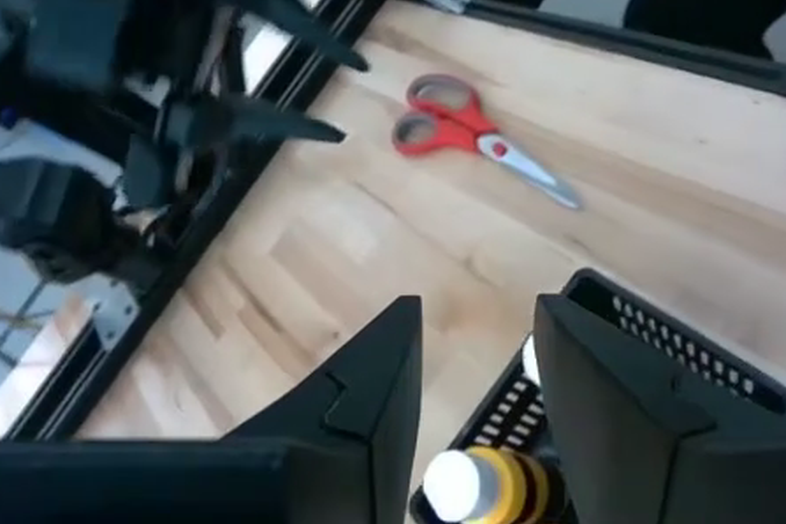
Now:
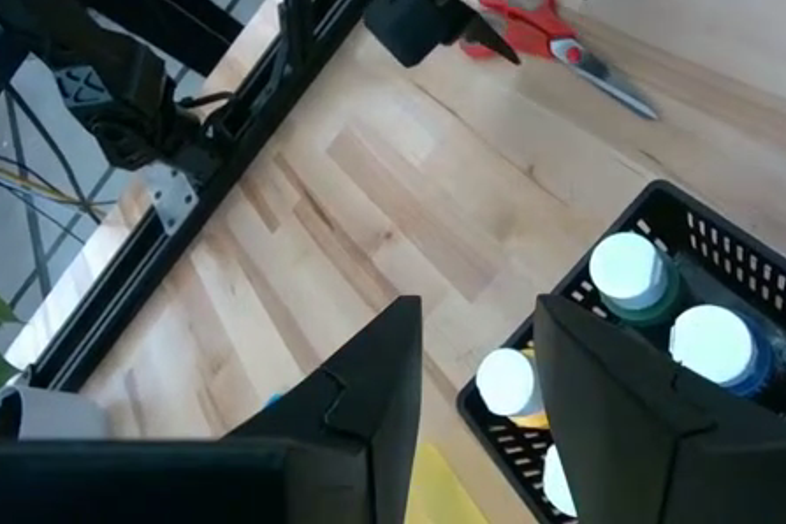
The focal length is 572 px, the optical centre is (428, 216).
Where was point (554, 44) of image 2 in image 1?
[481, 140]
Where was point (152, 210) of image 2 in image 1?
[90, 323]
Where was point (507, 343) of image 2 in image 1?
[453, 444]
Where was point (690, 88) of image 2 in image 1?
[606, 176]
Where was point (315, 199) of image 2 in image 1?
[260, 302]
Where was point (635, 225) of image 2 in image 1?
hidden
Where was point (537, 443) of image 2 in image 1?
out of view
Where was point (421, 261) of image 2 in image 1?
hidden
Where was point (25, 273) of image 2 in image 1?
out of view
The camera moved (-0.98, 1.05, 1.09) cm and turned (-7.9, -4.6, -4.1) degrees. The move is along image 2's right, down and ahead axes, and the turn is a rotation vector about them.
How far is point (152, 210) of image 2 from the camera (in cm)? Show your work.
Same point in image 1: (90, 323)
Lens distortion: small
Without the rotation = (90, 323) rotated by (7.9, 4.6, 4.1) degrees = (150, 219)
Shift in y = 219 − 210 = 9 px, too small to triangulate
Depth ≈ 61.2 cm
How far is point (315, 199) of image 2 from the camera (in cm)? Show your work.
Same point in image 1: (260, 302)
Lens distortion: small
Without the rotation = (260, 302) rotated by (7.9, 4.6, 4.1) degrees = (307, 211)
Shift in y = 211 − 199 = 12 px
Pixels from centre = 211 − 216 = -5 px
Depth = (focal length × move down − pixels from centre × move ahead) / shift = (572 × 1.05 − (-5) × 1.09) / 12 = (600.6 − (-5.45)) / 12 = 606.05 / 12 = 50.5 cm
